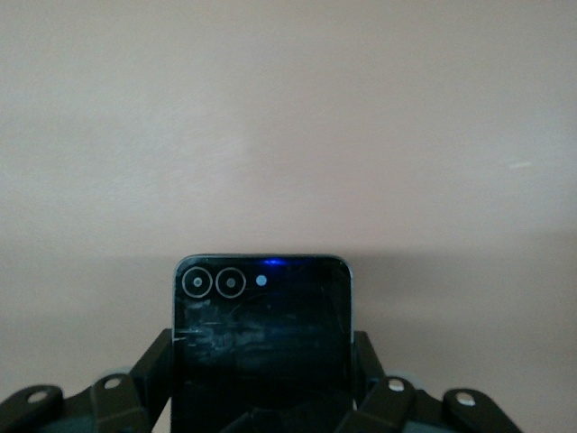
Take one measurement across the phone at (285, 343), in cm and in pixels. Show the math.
Actual size ≈ 7.5 cm
Edge pixels: (173, 343), (352, 344)
Size in pixels = √((352 - 173)² + (344 - 343)²) = 179 px
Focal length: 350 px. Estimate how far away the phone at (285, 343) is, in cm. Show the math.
Depth = focal length × actual size / size in pixels = 350 × 7.5 / 179 = 14.7 cm
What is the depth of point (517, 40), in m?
0.244
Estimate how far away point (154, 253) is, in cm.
23.4
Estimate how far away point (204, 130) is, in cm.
23.4
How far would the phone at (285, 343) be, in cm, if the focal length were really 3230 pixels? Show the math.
Depth = focal length × actual size / size in pixels = 3230 × 7.5 / 179 = 135.3 cm
